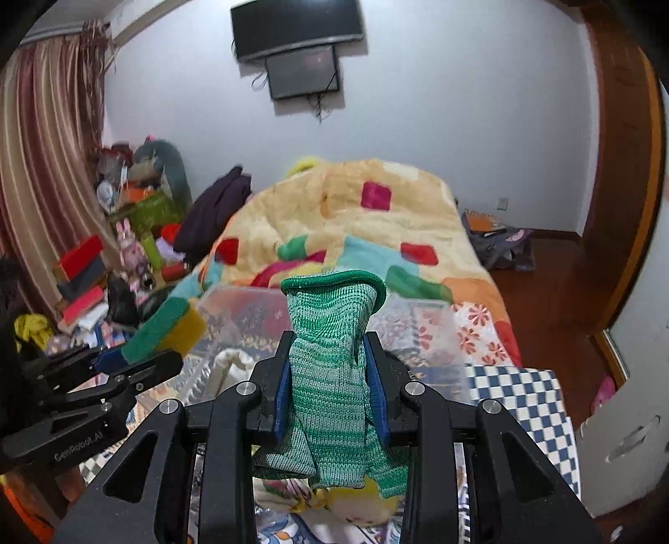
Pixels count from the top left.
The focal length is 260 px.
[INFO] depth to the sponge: 6 inches
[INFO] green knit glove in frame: yes
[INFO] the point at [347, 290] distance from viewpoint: 5 inches
